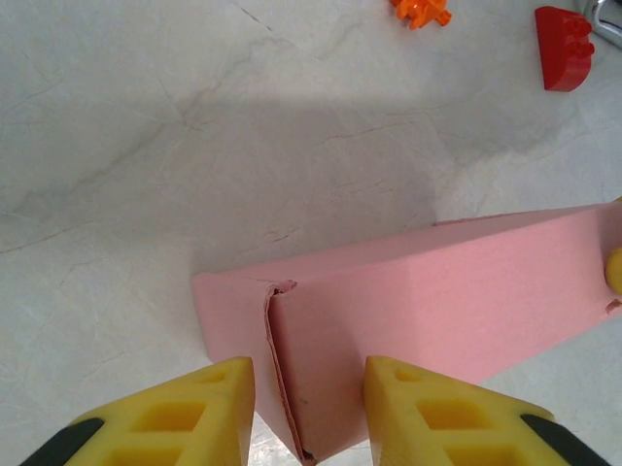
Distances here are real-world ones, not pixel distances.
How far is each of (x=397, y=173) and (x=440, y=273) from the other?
0.430 feet

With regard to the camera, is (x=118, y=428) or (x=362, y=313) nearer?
(x=118, y=428)

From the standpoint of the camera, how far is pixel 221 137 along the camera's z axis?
18.4 centimetres

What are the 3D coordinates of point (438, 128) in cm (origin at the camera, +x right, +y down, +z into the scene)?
(8.6, -6.8, 24.6)

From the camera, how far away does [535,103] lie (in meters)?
0.290

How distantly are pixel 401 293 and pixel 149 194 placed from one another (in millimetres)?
121

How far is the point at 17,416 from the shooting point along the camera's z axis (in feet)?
0.473

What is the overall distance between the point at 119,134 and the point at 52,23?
5.0 centimetres

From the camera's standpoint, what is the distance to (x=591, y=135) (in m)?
0.321

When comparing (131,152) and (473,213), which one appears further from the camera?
(473,213)

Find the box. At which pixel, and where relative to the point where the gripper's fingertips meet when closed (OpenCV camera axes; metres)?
(438, 291), offset (0.037, -0.019, 0.015)

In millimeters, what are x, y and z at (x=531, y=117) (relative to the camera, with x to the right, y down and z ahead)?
(171, -88, 287)

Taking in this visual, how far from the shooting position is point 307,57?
20.7cm

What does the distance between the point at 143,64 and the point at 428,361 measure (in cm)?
16.8

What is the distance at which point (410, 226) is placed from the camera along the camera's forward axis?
231mm

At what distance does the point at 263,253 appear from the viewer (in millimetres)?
190

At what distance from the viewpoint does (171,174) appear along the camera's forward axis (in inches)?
6.81

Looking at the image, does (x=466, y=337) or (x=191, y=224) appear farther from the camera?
(x=191, y=224)

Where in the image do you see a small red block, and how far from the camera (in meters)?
(564, 48), 0.280 meters
